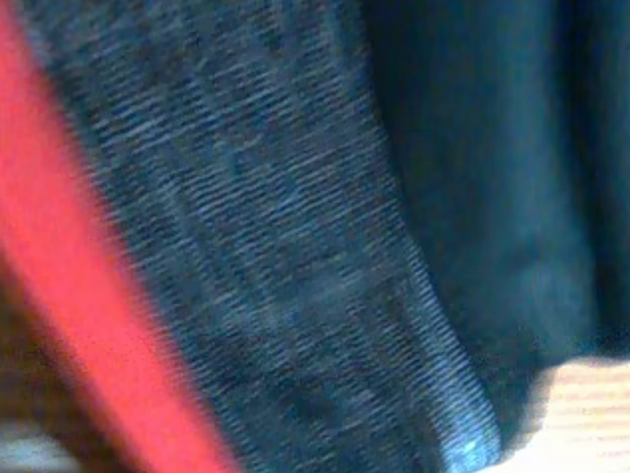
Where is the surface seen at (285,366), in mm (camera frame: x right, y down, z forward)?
(-5, 20, 96)

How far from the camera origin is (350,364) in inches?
3.99

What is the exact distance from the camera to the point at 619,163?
0.419ft

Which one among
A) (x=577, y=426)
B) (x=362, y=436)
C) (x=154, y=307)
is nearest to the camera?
(x=154, y=307)

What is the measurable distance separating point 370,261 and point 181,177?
3.3 centimetres

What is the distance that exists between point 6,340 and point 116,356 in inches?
0.54

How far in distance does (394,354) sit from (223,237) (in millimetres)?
36

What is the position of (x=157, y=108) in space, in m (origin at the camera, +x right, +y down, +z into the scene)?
(-0.019, -0.016, 0.080)

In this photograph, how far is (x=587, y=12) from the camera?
11.6cm

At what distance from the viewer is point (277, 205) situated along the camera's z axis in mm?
91

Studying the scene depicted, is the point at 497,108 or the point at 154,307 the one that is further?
the point at 497,108

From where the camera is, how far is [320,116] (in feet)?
0.300

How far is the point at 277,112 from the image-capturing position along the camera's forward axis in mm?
88

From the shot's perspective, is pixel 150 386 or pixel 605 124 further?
pixel 605 124

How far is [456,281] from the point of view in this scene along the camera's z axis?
4.36 inches

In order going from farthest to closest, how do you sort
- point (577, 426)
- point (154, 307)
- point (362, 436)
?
point (577, 426) → point (362, 436) → point (154, 307)

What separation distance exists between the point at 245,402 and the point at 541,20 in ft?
0.253

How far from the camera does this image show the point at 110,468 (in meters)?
0.088

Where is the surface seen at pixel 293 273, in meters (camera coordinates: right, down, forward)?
(-0.003, 0.005, 0.094)

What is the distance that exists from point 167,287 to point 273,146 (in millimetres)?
24

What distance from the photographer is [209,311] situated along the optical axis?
89mm

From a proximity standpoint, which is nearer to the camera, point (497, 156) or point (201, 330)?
point (201, 330)
